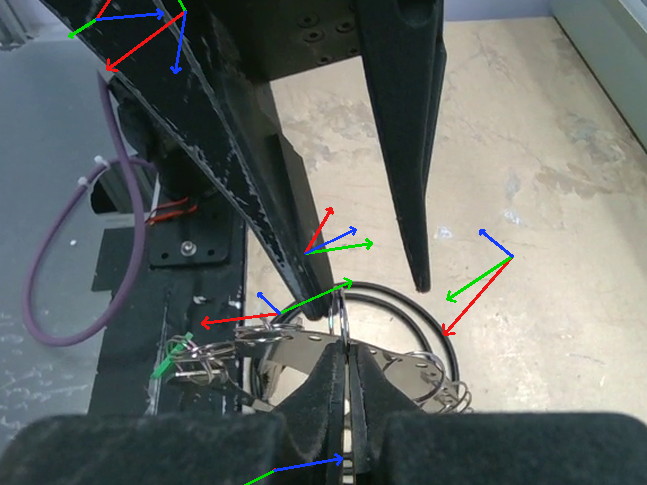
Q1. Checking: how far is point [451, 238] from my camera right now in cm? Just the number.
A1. 44.3

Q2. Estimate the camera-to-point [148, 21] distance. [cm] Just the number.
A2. 9.5

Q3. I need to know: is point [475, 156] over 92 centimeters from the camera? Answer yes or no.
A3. No.

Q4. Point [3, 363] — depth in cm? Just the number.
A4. 39.3

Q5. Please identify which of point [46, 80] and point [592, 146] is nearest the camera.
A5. point [592, 146]

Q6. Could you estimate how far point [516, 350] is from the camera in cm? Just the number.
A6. 37.9

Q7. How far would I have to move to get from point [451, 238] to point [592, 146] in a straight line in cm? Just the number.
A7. 20.0

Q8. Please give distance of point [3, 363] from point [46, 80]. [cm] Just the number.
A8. 35.4

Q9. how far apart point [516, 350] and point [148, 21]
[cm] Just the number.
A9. 36.3

